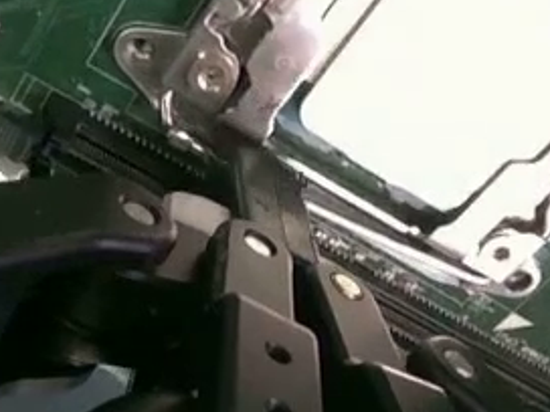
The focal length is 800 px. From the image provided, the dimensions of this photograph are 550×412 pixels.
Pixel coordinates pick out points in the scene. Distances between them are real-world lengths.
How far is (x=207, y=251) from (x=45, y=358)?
0.030 metres

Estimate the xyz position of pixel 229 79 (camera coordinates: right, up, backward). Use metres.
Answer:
(-0.008, 0.023, -0.145)

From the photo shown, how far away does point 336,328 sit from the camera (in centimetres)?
11.6

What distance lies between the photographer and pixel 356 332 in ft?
0.386

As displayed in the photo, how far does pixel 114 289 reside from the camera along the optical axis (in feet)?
0.359

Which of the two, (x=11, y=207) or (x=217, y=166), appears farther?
(x=217, y=166)

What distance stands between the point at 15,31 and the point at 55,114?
0.017m

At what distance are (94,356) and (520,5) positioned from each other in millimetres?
91

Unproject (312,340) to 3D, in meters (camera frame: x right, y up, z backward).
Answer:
(0.005, -0.017, -0.104)

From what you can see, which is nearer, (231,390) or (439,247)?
(231,390)

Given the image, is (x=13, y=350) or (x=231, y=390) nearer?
(x=231, y=390)

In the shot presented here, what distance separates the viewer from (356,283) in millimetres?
135

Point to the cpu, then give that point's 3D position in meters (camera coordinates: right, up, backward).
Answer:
[460,57], at (0.032, 0.026, -0.144)

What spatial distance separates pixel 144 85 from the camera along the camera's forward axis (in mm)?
150

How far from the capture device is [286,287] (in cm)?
11.7

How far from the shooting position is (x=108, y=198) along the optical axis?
0.369 feet

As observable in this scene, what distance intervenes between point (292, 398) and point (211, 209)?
55 mm

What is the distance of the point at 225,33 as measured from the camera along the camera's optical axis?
0.142 m
